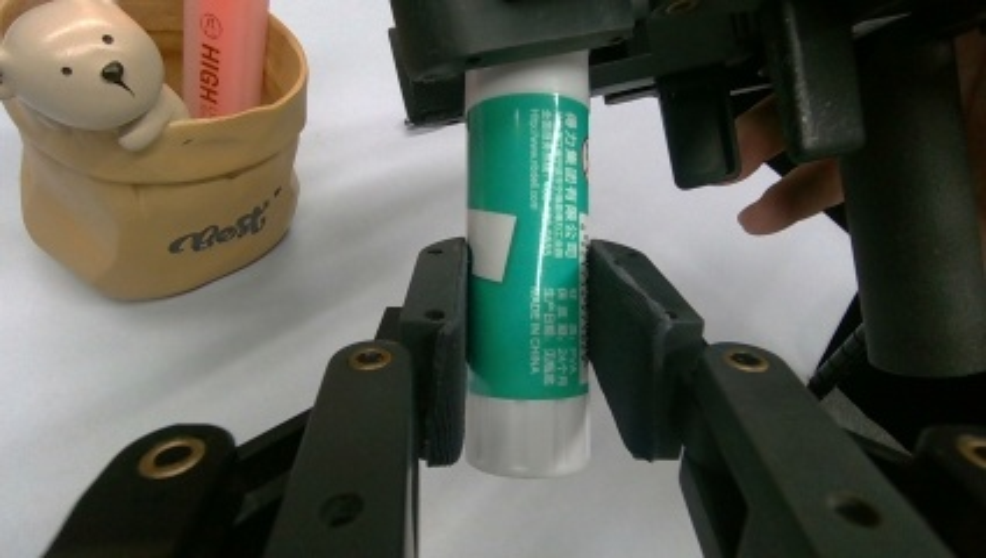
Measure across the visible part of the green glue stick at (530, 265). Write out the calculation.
Physical span ≈ 2.0 cm
Endpoints: (470, 265), (584, 265)
Span in the image = 584 - 470 = 114 px
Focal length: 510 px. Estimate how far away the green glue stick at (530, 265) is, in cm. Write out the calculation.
Distance from the camera = focal length · physical span / span in the image = 510 · 2.0 / 114 = 8.9 cm
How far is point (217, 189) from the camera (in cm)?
15.0
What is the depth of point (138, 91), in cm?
11.1
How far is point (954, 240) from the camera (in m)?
0.121
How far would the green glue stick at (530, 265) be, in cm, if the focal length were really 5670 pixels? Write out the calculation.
Distance from the camera = focal length · physical span / span in the image = 5670 · 2.0 / 114 = 99.5 cm
